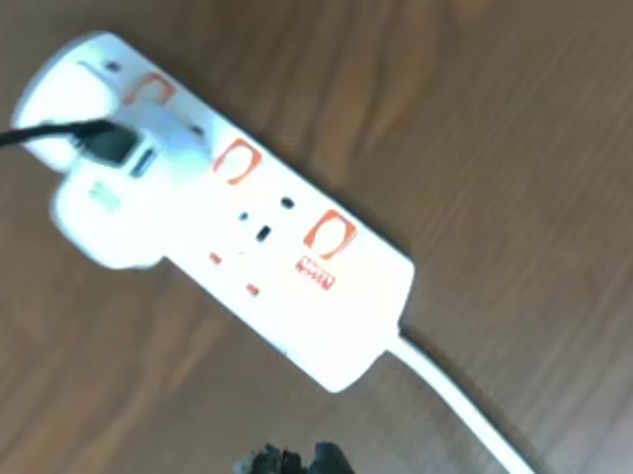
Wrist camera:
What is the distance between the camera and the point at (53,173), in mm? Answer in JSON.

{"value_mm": 340}

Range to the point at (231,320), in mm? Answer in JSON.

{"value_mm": 317}

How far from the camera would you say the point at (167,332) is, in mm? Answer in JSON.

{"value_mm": 322}

